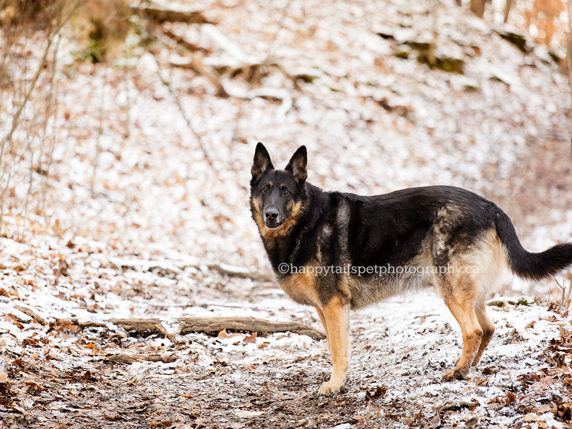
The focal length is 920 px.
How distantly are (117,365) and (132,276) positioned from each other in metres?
5.83

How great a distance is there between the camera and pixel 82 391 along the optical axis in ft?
30.8

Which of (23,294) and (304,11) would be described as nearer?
(23,294)

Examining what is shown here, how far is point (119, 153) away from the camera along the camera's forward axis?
1009 inches

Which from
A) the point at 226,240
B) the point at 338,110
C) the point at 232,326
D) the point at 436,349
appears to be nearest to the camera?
the point at 436,349

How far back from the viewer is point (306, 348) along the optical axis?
42.0ft

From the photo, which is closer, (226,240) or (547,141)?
(226,240)

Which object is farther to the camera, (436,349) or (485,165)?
(485,165)

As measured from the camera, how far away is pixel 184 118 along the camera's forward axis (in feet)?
99.0

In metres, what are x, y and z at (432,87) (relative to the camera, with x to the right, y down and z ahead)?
(6.56, -5.68, 41.06)

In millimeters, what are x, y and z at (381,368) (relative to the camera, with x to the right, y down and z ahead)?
(1094, 1768, 10562)

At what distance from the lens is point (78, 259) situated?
637 inches

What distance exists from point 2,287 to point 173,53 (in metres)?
23.7

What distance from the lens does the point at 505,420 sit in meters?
7.31

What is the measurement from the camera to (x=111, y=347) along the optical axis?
1165 cm

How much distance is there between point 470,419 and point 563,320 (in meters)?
3.38

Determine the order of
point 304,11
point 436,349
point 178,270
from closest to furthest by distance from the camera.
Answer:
point 436,349 < point 178,270 < point 304,11

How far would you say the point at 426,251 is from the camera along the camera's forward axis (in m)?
9.91

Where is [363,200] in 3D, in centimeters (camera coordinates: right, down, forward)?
(90, -17, 1069)

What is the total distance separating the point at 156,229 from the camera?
21.5m

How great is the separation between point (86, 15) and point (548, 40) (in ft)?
98.2

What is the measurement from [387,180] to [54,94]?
568 inches

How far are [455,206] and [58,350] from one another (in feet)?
15.9
